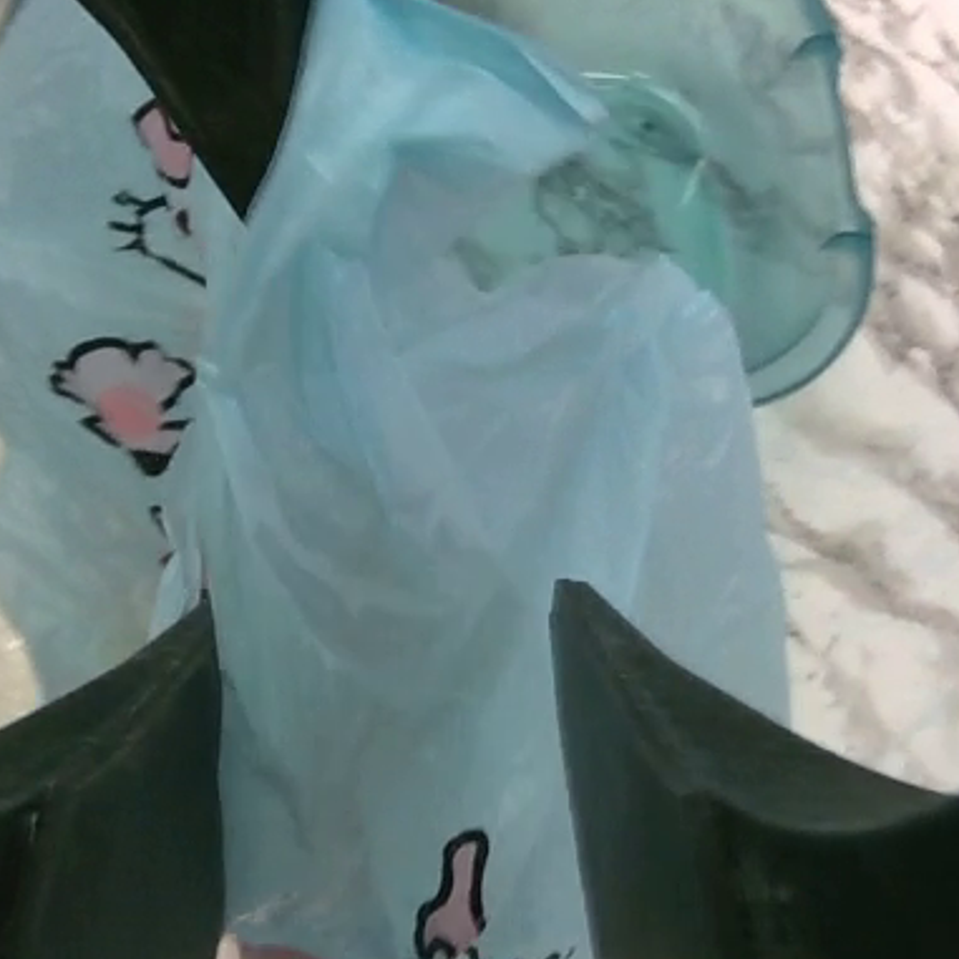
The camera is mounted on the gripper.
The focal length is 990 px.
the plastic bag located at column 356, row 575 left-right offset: left 0.5 cm
